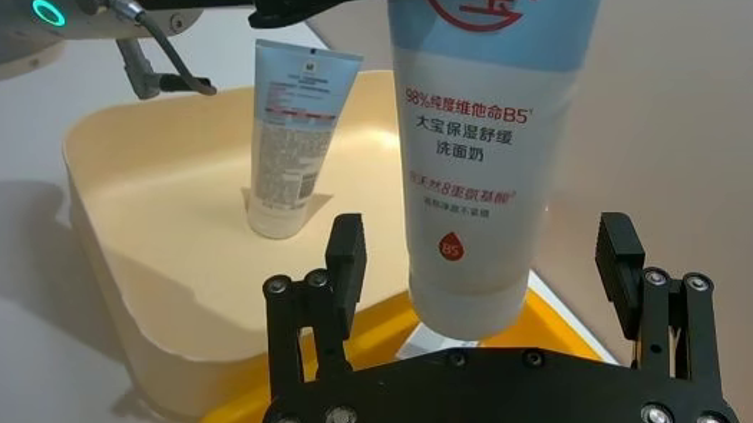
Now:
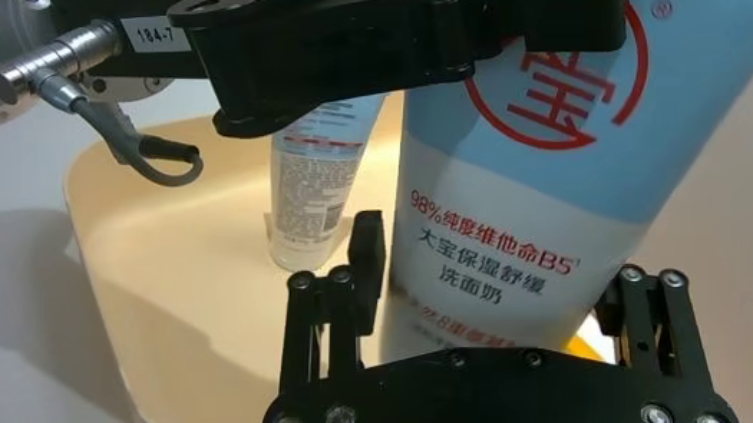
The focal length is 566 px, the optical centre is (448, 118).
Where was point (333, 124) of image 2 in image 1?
[309, 97]
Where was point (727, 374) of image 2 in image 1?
hidden
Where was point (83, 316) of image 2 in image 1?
[77, 272]
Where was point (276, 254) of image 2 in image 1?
[253, 222]
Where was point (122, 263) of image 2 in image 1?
[111, 228]
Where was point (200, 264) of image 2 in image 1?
[184, 230]
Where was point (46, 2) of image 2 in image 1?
out of view
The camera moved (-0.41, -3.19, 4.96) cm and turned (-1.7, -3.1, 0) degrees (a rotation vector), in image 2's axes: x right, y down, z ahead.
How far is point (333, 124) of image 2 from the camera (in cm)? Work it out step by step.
In image 1: (309, 97)
Lens distortion: small
Corrected for the turn = (309, 97) rotated by (1.7, 3.1, 0) degrees = (341, 81)
Disparity in y = 81 − 124 = -43 px
Pixels from centre = 81 − 118 = -37 px
Depth = (focal length × move down − pixels from centre × move ahead) / disparity = (566 × (-3.19) − (-37) × 4.96) / (-43) = (-1805.54 − (-183.52)) / (-43) = -1622.02 / (-43) = 37.7 cm
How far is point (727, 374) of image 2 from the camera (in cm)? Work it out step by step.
In image 1: hidden, so can't triangulate
Depth ≈ 40.1 cm
